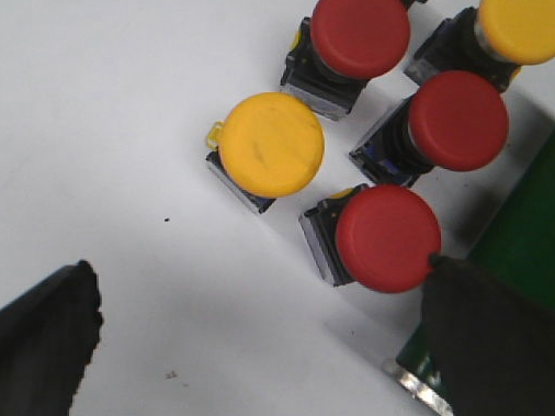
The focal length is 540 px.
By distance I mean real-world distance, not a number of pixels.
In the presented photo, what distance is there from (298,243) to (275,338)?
47 mm

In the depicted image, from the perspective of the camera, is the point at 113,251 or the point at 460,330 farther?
the point at 113,251

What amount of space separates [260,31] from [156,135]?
7.5 cm

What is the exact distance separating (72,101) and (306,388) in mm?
177

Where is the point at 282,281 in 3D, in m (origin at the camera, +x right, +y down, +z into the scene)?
(0.002, 0.036, 0.267)

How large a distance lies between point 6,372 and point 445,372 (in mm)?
80

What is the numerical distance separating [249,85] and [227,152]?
0.082m

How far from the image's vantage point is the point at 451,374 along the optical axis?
0.108 metres

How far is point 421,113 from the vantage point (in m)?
0.202

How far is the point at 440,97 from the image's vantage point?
0.669ft

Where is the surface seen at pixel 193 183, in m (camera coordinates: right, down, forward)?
(-0.041, -0.012, 0.261)

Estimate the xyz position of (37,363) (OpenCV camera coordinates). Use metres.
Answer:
(-0.039, 0.025, 0.088)

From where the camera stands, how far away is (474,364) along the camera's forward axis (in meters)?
0.098

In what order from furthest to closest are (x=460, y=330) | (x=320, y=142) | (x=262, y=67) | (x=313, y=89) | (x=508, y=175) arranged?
1. (x=508, y=175)
2. (x=262, y=67)
3. (x=313, y=89)
4. (x=320, y=142)
5. (x=460, y=330)

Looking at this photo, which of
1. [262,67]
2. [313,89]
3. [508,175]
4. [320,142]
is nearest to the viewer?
[320,142]

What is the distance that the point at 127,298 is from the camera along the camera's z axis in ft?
0.832

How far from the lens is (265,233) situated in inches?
10.53

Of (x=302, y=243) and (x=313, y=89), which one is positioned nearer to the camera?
(x=313, y=89)

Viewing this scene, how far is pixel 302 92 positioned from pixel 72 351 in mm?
176

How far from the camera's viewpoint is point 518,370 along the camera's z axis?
0.084 m

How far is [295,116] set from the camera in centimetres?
19.6

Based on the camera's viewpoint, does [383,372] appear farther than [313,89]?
Yes

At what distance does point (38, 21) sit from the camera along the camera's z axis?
0.827 ft
